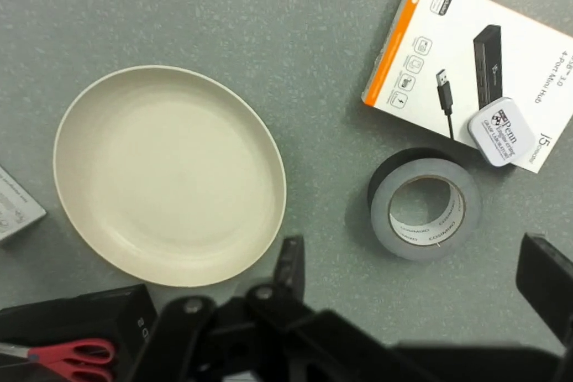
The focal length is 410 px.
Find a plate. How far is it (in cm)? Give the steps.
Pixel: (171, 181)
Opposite edges: (72, 103), (267, 249)
Size in pixels = sqrt((267 - 72)^2 + (249 - 103)^2) = 244 px
True size ≈ 25.2 cm
Depth = focal length * true size / size in pixels = 410 * 25.2 / 244 = 42.3 cm
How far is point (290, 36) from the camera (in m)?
0.415
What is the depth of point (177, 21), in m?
0.411
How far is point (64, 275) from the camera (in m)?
0.521
